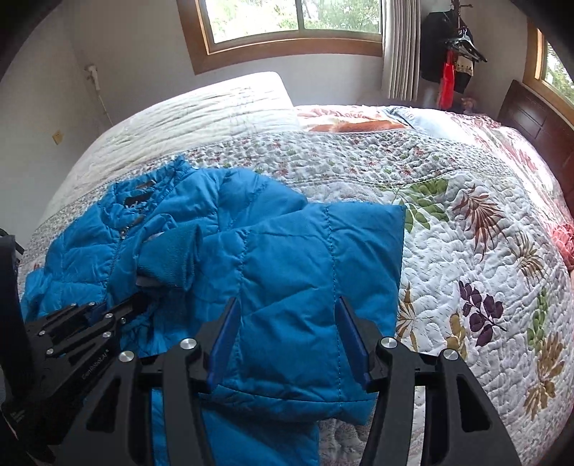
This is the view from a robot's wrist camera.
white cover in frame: 1.
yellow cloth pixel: No yellow cloth visible.
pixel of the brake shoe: Not in frame.
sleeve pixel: [316, 258]
